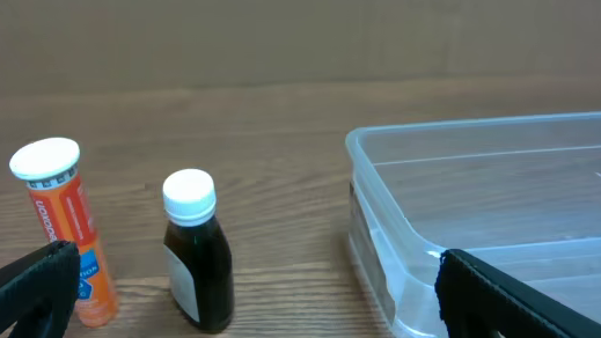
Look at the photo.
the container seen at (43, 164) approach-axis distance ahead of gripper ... 96 millimeters
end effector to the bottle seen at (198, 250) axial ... 96 millimeters
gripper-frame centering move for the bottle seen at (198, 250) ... 34 millimeters left, 88 millimeters down
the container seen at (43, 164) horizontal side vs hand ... left
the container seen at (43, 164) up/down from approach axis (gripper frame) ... 29 millimeters down
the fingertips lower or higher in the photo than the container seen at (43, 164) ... lower
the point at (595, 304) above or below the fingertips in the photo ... below
